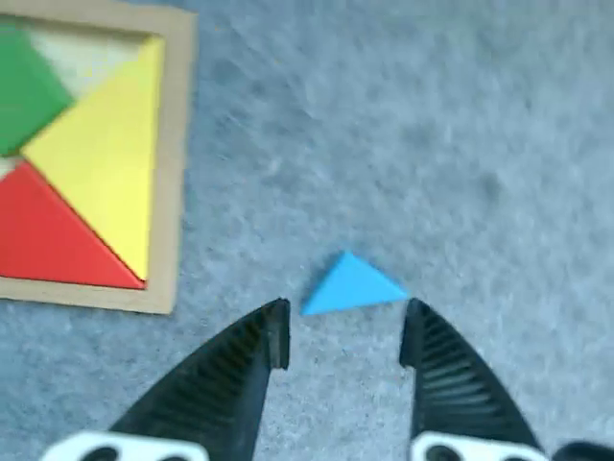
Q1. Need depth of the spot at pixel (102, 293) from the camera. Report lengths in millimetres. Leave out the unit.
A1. 182

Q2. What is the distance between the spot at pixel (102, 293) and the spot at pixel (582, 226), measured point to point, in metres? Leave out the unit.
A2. 0.206

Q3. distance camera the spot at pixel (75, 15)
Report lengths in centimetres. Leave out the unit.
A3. 15.8

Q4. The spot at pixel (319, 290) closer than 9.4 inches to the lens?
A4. yes

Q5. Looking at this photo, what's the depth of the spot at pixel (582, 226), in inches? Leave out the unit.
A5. 7.3

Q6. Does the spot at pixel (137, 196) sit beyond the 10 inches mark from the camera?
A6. no

